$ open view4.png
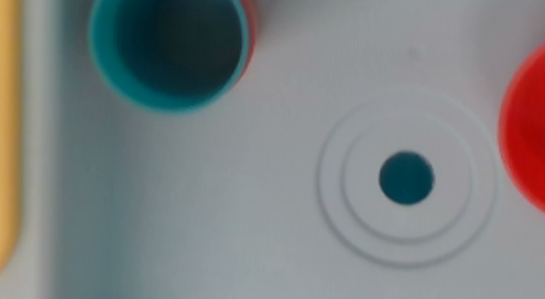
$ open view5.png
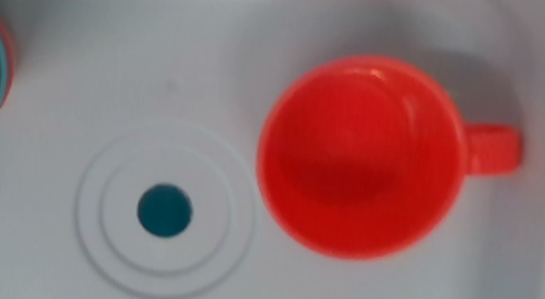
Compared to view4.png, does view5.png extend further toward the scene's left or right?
right
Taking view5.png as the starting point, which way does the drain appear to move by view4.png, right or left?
right
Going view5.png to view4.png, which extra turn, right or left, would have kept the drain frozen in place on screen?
right
